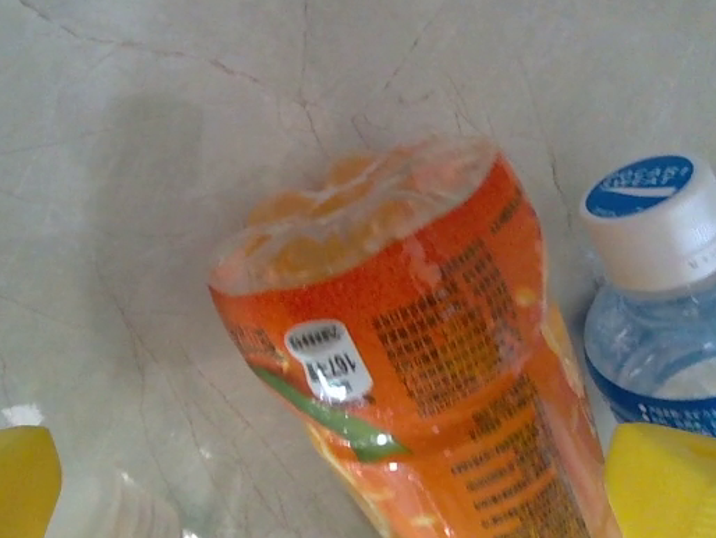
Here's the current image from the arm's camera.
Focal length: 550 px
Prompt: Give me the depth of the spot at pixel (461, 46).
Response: 143 mm

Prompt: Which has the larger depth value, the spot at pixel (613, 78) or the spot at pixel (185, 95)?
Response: the spot at pixel (613, 78)

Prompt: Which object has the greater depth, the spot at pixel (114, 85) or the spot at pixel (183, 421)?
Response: the spot at pixel (183, 421)

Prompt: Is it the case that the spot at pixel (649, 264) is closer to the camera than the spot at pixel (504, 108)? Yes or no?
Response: yes

